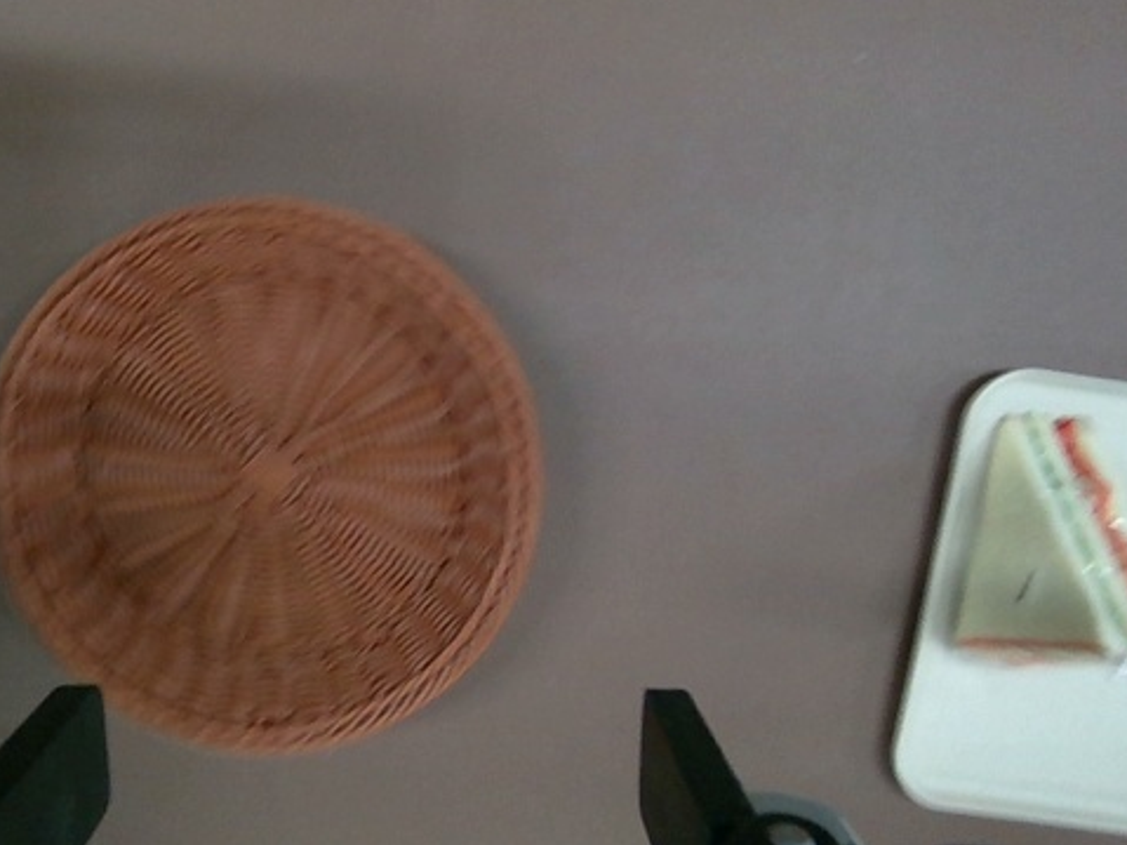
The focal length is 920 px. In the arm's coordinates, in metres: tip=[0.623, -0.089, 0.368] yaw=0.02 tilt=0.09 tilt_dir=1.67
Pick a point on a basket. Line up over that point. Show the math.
Basket: at (259, 469)
Spot straight below the gripper: (428, 457)
Gap right in the picture ≈ -0.095 m
Gap up in the picture ≈ -0.007 m
Picture right, in the arm's axes = (cos(yaw), sin(yaw)) = (cos(0.02), sin(0.02)) = (1.000, 0.020)
Picture up, in the arm's axes = (-sin(yaw), cos(yaw)) = (-0.020, 1.000)
Move = gap right * picture right + gap up * picture up = -0.095 * (1.000, 0.020) + (-0.007) * (-0.020, 1.000) = (-0.095, -0.009) m
New position = tip + move = (0.623, -0.089) + (-0.095, -0.009) = (0.528, -0.098) m
Length of the move = sqrt((-0.095)^2 + (-0.009)^2) = 0.095 m
Lined up before the move (within 0.02 m)? 0.095 >= 0.02, so no
